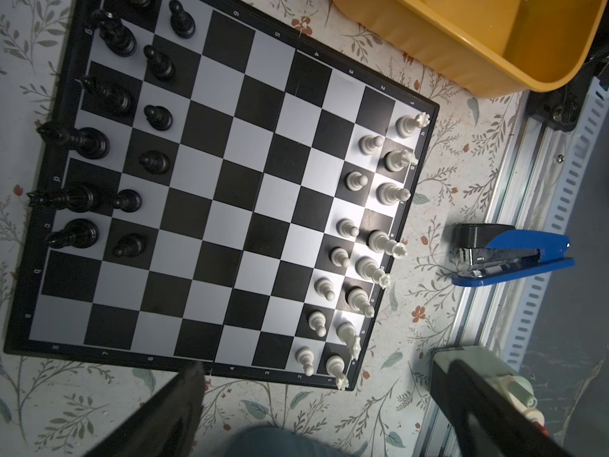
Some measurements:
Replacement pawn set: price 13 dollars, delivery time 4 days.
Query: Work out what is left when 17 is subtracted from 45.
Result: 28
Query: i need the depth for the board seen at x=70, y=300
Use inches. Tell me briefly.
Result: I'd say 8.1 inches.
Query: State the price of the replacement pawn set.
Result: The replacement pawn set costs 13 dollars.
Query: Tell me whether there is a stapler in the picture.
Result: Yes, there is.
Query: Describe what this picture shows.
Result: A chessboard set up with black and white pieces lies on a floral-patterned surface, with a yellow plastic bin and a blue stapler nearby.
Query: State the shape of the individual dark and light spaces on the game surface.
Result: The spaces are square.
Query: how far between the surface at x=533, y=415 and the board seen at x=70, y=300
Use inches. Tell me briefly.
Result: Somewhere around 15.8 inches.
